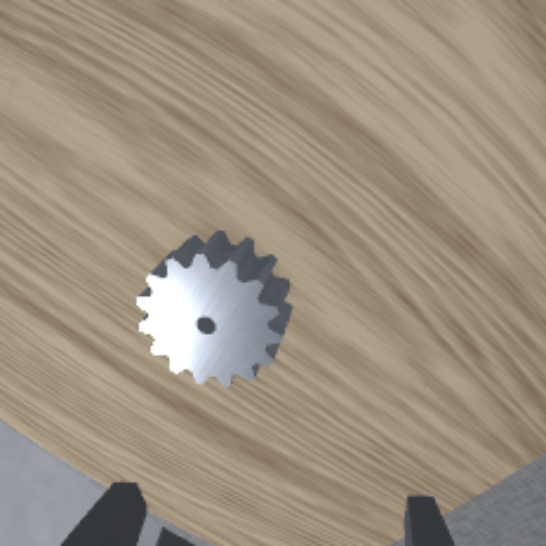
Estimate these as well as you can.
Relative to the camera, point column 445, row 450 is deeper than the gear seen at column 217, row 300 by 31 mm.
Between point column 457, row 384 and point column 156, row 3, the one that comes first in depth is point column 156, row 3.
From where the picture was taken, point column 509, row 245 is about 132 mm away.
Measured from the camera, point column 224, row 281 is 137 mm away.
The distance between the lens and point column 530, row 380 is 148 mm.
Point column 394, row 260 is at a depth of 143 mm.
